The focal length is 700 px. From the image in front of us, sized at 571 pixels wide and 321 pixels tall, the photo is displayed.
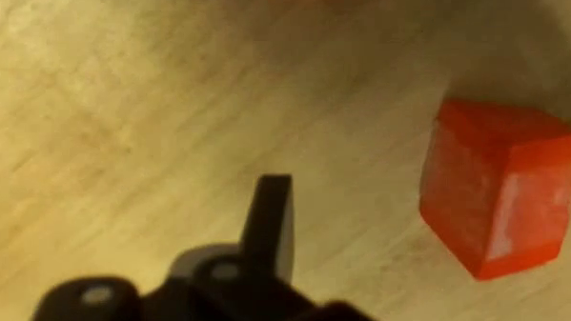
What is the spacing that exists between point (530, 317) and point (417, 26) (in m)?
0.11

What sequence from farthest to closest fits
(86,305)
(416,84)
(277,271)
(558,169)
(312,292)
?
(312,292) → (416,84) → (558,169) → (277,271) → (86,305)

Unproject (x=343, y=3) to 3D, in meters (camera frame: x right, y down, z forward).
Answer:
(0.017, -0.045, 0.197)

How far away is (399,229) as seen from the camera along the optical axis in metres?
0.22

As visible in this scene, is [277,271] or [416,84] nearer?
[277,271]

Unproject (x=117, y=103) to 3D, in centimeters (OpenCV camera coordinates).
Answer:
(-4.9, -1.7, 21.2)

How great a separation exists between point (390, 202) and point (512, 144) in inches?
2.18

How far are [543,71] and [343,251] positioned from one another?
0.279ft

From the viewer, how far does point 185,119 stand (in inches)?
8.36

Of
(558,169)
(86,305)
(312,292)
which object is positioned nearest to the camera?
(86,305)

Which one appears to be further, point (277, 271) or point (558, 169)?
point (558, 169)

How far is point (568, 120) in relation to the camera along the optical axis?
0.21m

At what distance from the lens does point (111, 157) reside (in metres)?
0.22

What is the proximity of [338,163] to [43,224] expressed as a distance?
94 millimetres

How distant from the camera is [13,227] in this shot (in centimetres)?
22.9

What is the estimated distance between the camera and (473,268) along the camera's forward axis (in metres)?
0.19

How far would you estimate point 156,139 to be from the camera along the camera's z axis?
0.21 metres

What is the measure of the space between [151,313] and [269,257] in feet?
0.07

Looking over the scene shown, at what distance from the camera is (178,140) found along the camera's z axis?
0.706ft

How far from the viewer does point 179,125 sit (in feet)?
0.70

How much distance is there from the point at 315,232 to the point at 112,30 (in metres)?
0.09

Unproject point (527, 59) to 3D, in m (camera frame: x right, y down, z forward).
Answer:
(0.072, -0.030, 0.200)
